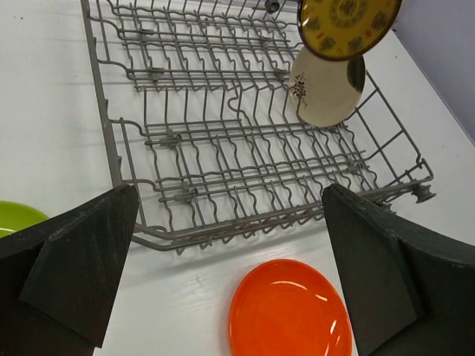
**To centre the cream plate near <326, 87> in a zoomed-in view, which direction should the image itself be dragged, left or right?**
Left

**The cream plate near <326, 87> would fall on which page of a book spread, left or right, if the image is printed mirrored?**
Left

